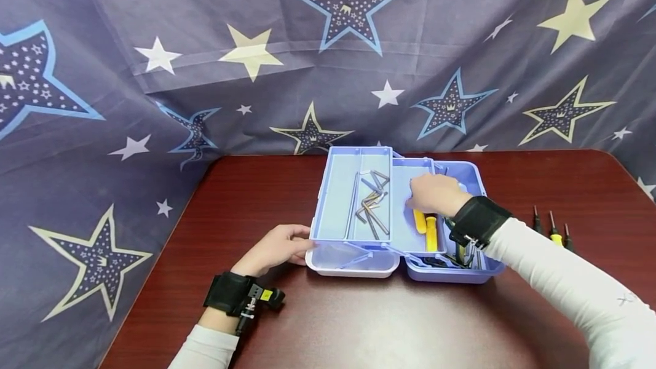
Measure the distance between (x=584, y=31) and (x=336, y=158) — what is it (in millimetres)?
494

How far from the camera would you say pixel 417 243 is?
0.49m

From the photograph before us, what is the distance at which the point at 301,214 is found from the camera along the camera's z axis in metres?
0.65

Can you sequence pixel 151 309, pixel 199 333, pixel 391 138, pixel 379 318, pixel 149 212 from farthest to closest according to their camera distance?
pixel 391 138, pixel 149 212, pixel 151 309, pixel 379 318, pixel 199 333

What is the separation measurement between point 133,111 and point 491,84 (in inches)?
25.39

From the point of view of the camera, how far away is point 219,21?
0.53m

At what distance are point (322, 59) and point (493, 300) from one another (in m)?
0.58

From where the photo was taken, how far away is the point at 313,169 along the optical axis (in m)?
0.76

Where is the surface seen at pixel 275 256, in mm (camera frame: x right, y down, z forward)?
(-78, 121, 476)

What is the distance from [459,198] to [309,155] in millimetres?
456

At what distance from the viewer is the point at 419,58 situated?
520mm

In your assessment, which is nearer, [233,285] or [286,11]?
[233,285]

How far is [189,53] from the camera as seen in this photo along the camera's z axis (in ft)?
1.82

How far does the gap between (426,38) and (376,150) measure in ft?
0.79

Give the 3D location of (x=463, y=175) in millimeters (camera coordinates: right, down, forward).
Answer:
(290, -21, 616)

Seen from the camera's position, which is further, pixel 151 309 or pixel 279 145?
pixel 279 145

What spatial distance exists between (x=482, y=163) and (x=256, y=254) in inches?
22.44

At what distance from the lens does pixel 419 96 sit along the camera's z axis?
60.3cm

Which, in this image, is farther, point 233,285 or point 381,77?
point 381,77

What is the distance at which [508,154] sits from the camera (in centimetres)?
70.9

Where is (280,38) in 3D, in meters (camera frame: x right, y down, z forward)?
(-0.088, -0.302, 0.560)

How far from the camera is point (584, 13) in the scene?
1.453ft

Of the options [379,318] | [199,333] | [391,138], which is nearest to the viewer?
[199,333]
